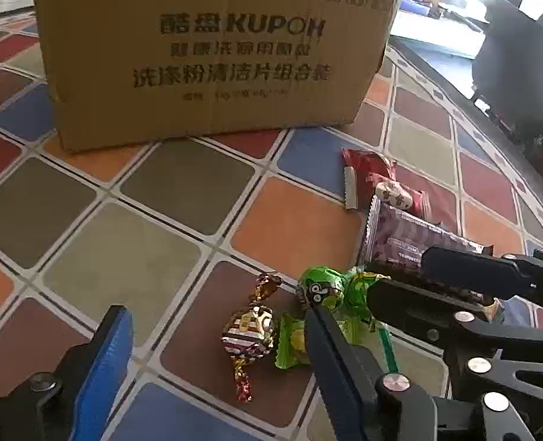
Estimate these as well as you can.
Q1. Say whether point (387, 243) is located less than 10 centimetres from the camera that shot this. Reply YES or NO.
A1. NO.

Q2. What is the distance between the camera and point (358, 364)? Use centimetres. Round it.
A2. About 9 centimetres.

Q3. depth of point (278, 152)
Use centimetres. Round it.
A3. About 26 centimetres.

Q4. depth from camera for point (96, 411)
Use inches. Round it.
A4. About 3 inches.

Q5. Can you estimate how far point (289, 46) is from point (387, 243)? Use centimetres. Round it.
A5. About 13 centimetres.

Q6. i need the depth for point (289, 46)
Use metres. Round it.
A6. About 0.21 metres.

